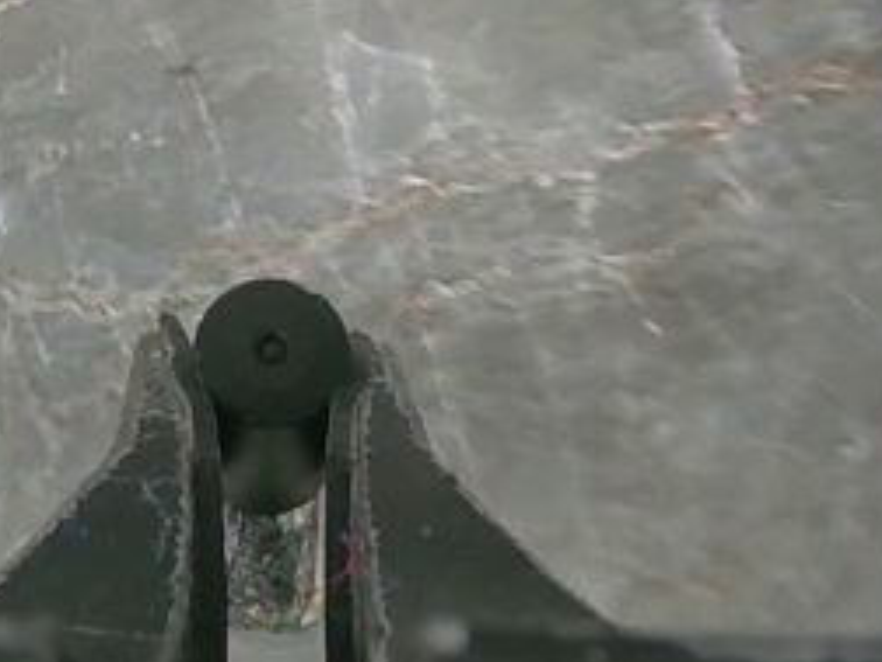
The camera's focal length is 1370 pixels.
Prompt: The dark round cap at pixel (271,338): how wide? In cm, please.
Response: approx. 1.4 cm

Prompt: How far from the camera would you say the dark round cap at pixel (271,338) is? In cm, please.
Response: approx. 12.9 cm

